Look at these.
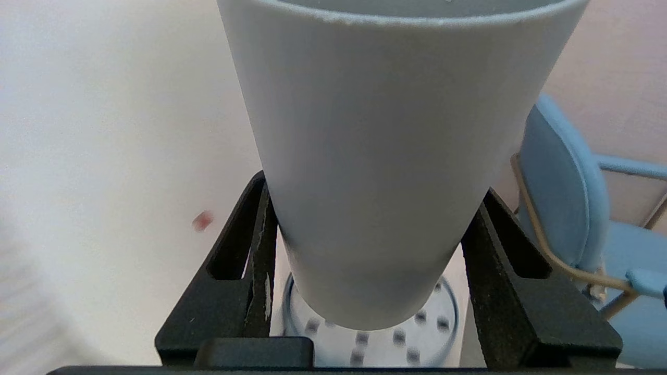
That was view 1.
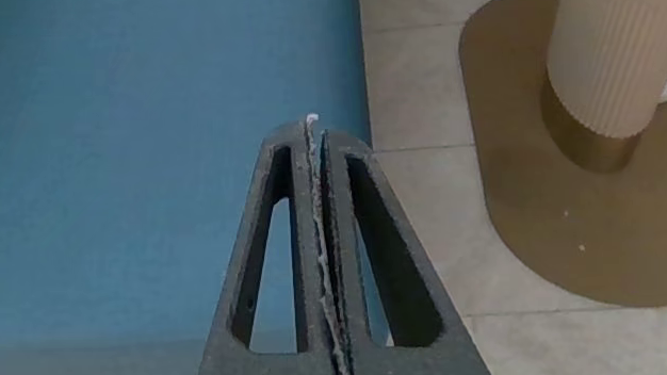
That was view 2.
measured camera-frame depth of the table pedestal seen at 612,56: 102 centimetres.
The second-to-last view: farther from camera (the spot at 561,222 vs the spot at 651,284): The spot at 561,222.
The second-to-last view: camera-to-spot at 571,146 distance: 64 centimetres.
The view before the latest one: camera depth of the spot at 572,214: 62 centimetres.
